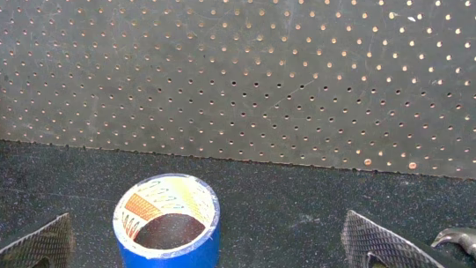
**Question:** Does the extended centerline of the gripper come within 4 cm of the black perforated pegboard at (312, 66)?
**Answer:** no

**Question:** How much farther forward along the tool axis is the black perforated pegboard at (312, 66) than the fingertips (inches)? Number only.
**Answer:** 9.2

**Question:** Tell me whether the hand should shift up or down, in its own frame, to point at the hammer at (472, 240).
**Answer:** down

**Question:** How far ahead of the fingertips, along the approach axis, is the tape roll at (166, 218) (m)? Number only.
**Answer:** 0.143

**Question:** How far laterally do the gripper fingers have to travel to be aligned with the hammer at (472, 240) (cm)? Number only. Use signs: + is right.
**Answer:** 23.6

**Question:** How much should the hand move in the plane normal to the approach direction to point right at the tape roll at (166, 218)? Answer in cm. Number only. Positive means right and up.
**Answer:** (-4.6, -14.8)

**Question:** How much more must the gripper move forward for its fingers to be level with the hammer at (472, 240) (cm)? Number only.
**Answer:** 11.1

